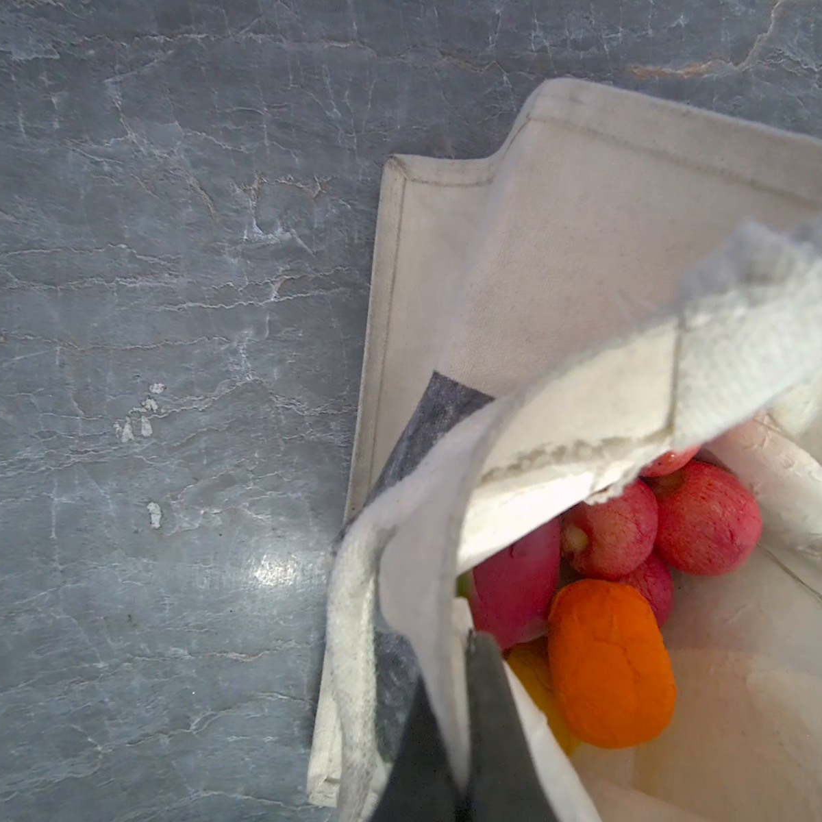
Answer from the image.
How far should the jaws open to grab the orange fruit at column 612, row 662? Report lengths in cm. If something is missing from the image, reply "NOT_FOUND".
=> About 5.5 cm across.
